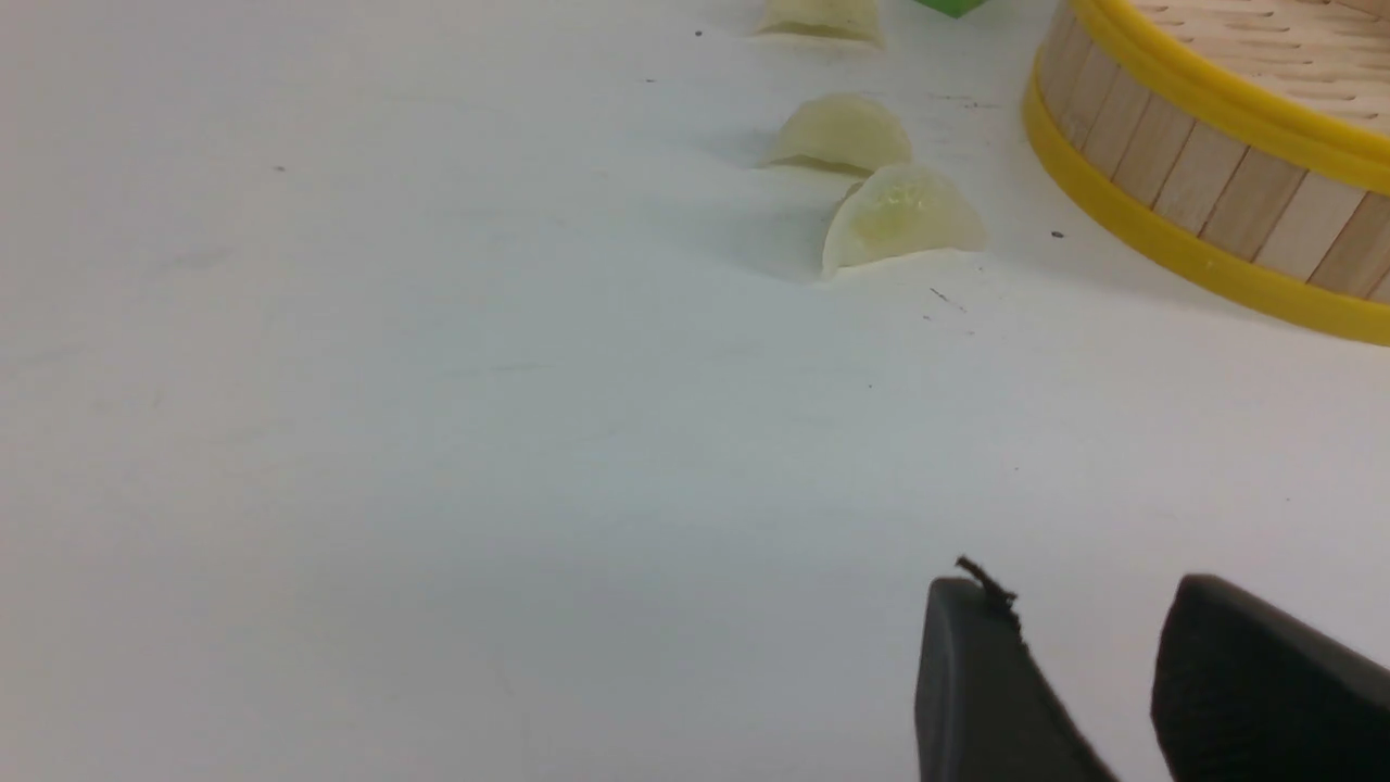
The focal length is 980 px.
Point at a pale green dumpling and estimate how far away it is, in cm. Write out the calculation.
Position in the image: (905, 215)
Edges: (889, 166), (905, 254)
Size in pixels = sqrt((905 - 889)^2 + (254 - 166)^2) = 89 px
Real size: about 3.1 cm
Depth = focal length * real size / size in pixels = 980 * 3.1 / 89 = 34.1 cm
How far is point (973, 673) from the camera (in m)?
0.090
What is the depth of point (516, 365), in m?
0.296
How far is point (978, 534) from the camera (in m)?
0.265
